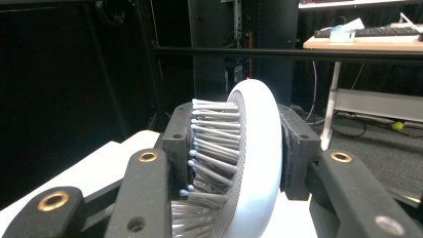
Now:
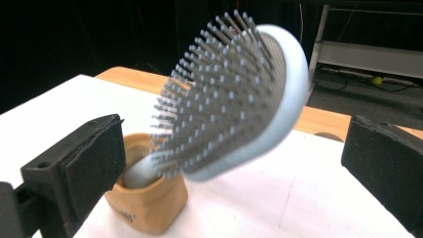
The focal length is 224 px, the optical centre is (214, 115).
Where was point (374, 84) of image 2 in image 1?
[395, 129]
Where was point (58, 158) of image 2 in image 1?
on the gripper
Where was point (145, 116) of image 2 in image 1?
hidden
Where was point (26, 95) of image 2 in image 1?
[50, 150]
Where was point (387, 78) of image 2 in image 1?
[408, 123]
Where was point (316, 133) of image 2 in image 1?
hidden
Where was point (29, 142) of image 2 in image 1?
hidden
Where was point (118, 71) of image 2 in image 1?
[143, 135]
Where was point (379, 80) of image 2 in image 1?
[400, 125]
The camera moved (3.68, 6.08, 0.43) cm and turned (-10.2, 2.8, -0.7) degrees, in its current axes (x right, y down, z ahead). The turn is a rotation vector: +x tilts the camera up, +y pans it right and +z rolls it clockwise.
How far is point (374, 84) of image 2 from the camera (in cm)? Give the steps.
Match in image 1: (395, 129)
Lens distortion: small
Corrected for the turn = (395, 129) rotated by (10.2, -2.8, 0.7) degrees = (378, 91)
Parallax in y = 91 - 84 = 7 px, too small to triangulate
Depth by eye: about 170.7 cm
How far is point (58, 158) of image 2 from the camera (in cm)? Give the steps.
Match in image 1: it moves with the camera, so can't triangulate
Depth by eye: about 5.8 cm
